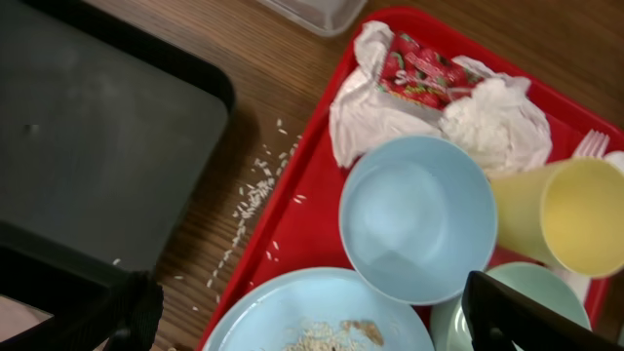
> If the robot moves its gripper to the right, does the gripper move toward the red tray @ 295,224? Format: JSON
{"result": false}
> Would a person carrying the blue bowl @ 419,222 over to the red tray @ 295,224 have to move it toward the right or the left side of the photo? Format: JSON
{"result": "left"}
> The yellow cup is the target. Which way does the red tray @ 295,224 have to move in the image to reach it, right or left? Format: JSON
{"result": "right"}
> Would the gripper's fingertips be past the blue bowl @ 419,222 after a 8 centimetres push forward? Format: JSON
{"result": false}
